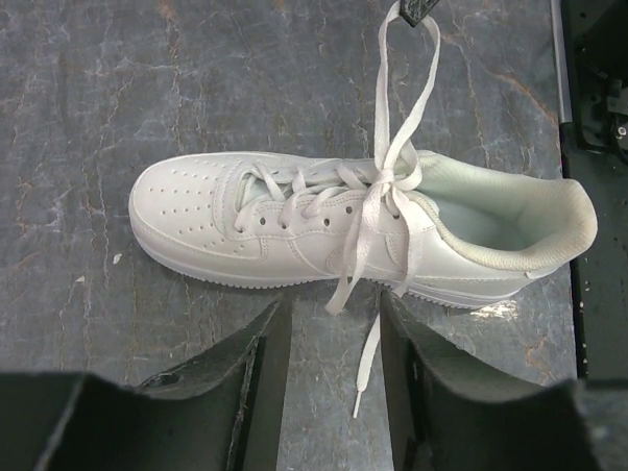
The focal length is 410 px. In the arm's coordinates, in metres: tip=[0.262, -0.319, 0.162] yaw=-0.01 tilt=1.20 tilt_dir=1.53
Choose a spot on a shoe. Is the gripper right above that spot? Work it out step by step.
Shoe: at (443, 229)
Where the gripper would land: (323, 344)
Error right in the image ≈ 0.060 m
Error up in the image ≈ 0.048 m
Image right, in the arm's axes = (cos(yaw), sin(yaw)) = (cos(-0.01), sin(-0.01)) = (1.000, -0.010)
Image up, in the arm's axes = (-sin(yaw), cos(yaw)) = (0.010, 1.000)
Move = error right × image right + error up × image up = 0.060 × (1.000, -0.010) + 0.048 × (0.010, 1.000) = (0.060, 0.047) m
Target = tip + move = (0.262, -0.319) + (0.060, 0.047) = (0.322, -0.272) m
Length of the move = √(0.060² + 0.047²) = 0.076 m
Lined up (within 0.02 m)? 0.076 ≥ 0.02, so no
